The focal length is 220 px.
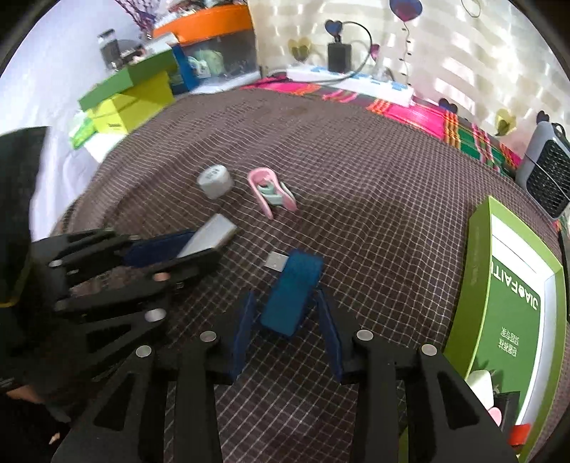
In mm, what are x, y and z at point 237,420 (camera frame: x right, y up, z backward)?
(-26, -103, -91)

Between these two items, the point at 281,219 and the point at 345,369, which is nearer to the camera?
the point at 345,369

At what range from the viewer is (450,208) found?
159mm

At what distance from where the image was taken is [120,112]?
292 millimetres

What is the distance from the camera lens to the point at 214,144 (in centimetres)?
23.4

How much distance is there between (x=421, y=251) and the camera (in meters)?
0.139

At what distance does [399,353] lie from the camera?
65 millimetres

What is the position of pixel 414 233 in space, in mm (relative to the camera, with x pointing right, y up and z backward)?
(101, 4, -149)

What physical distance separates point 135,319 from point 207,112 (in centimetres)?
33.4

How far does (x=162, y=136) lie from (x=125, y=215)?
0.161 meters

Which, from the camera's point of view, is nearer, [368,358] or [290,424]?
[368,358]

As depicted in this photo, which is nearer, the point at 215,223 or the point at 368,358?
the point at 368,358

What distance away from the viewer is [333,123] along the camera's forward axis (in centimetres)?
24.4

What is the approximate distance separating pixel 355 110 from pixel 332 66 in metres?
0.161

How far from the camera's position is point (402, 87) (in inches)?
11.41

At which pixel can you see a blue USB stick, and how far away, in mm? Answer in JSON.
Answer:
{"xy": [292, 291], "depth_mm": 119}

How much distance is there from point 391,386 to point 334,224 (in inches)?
4.88

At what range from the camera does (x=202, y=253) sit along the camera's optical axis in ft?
0.437

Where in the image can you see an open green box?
[478,249]
